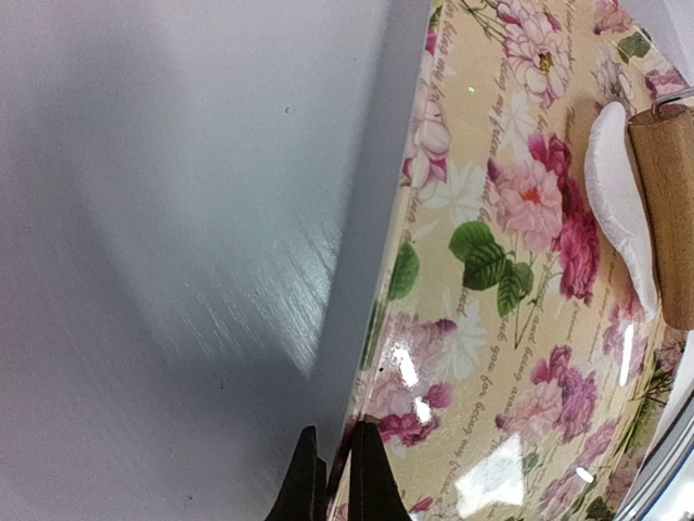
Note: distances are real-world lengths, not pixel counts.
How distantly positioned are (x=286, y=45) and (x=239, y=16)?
0.052 ft

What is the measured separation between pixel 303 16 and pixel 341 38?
1.2 centimetres

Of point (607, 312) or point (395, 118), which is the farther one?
point (607, 312)

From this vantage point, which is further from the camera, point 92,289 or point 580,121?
point 580,121

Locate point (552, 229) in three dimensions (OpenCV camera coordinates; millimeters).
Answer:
(74, -8, 113)

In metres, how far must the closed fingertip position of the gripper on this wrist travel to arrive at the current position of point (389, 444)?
0.022

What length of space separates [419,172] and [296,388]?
6.9 centimetres

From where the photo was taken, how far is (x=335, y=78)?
0.093 m

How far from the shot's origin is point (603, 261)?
12.3 centimetres

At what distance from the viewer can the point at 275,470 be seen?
0.099 meters

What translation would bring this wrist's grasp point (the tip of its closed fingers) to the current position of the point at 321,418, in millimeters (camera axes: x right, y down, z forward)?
(-5, -4, 7)

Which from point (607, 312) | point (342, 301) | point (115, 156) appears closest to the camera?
point (115, 156)

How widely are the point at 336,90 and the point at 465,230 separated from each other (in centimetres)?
5.4

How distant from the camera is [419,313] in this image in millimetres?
102

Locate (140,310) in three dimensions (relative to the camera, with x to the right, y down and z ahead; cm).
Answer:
(-5.0, 1.5, 8.4)

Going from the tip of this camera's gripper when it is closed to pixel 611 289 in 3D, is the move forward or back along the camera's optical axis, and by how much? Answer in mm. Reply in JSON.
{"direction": "forward", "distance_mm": 32}

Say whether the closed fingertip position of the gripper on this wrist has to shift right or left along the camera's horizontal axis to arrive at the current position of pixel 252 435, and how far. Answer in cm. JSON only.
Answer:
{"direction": "left", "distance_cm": 2.5}

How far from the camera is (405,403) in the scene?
0.104 m

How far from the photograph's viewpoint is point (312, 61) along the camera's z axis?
9.0 centimetres

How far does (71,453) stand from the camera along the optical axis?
0.080 m

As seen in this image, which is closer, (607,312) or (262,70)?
(262,70)

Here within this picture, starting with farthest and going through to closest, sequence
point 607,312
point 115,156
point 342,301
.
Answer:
point 607,312 > point 342,301 > point 115,156

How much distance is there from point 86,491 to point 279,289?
0.308ft

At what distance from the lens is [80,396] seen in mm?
81

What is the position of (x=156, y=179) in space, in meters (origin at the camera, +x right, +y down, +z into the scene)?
(-0.045, -0.018, 0.083)

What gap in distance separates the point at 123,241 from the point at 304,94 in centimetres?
6.0

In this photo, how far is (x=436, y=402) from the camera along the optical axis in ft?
0.350
